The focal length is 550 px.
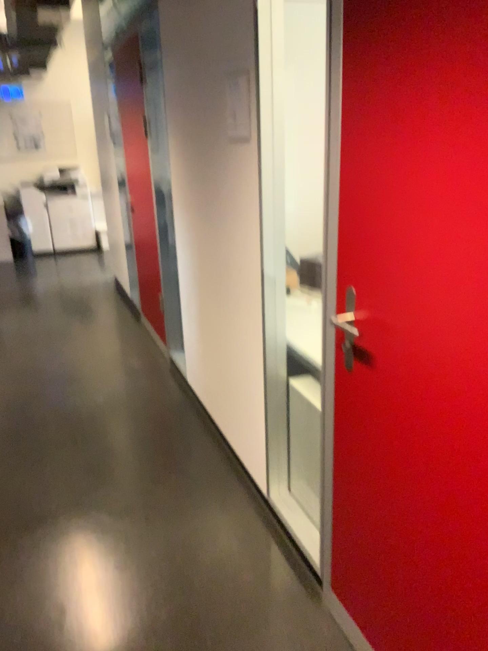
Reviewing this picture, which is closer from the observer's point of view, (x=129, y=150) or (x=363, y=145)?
(x=363, y=145)

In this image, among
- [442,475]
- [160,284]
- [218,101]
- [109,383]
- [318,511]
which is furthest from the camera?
[160,284]

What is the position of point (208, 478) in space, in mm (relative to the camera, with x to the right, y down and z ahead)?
(-167, 771, 2637)

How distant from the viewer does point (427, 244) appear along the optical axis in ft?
3.58

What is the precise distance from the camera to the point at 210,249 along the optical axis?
2512 mm

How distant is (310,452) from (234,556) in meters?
0.53

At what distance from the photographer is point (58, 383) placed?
149 inches

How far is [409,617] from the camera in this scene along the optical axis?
1350mm

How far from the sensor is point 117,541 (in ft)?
7.32

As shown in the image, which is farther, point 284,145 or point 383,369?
point 284,145

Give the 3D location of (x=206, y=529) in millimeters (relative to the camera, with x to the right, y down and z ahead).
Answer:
(-155, 881, 2287)

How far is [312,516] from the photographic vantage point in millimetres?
1980

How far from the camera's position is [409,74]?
1063 mm

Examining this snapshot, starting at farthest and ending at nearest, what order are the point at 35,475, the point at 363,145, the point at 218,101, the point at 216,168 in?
the point at 35,475 → the point at 216,168 → the point at 218,101 → the point at 363,145

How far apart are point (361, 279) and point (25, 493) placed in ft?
6.59

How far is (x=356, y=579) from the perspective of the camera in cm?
160

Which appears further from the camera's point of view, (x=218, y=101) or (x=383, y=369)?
(x=218, y=101)

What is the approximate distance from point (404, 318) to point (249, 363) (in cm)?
104

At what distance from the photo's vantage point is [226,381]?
2.54 m

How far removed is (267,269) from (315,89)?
0.62 metres

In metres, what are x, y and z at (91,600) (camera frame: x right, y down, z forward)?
(-0.54, 1.00, 1.95)

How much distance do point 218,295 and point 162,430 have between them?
3.36 feet

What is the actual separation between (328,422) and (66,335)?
11.9 ft
